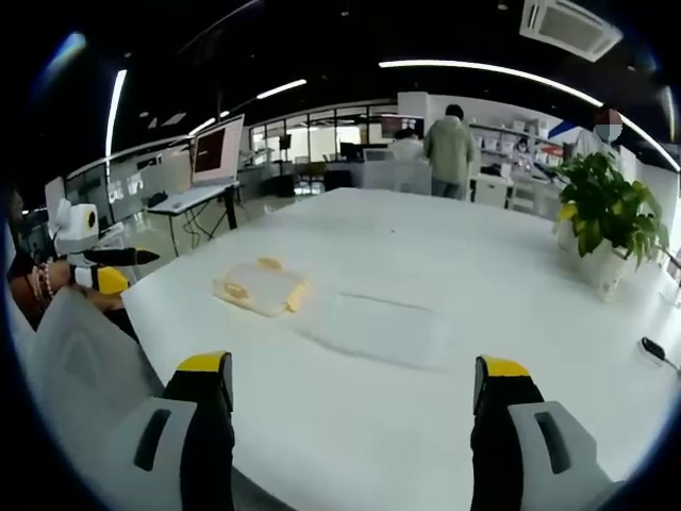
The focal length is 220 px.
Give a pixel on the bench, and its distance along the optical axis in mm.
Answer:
[458,256], 482 mm

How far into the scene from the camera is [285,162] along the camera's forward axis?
518.5 centimetres

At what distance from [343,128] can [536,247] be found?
5733mm

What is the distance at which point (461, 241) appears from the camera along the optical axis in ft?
1.837

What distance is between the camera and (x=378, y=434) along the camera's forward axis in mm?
163

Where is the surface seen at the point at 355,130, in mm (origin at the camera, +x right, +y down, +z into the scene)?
(191, -3260, 5064)

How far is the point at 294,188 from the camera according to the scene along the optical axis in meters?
5.001

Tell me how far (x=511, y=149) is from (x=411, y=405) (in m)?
5.984

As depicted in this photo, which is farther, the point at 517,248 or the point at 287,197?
the point at 287,197

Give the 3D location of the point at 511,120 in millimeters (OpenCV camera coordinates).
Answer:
(3954, -3358, 3621)

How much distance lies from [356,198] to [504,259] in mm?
730

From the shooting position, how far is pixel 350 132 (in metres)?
5.121

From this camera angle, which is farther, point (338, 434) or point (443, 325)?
point (443, 325)

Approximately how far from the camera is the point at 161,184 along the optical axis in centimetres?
324.5

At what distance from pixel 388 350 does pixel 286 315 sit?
0.159 m

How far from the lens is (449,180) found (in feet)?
7.099

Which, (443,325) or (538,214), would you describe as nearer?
(443,325)

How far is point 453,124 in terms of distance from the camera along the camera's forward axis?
192.0cm
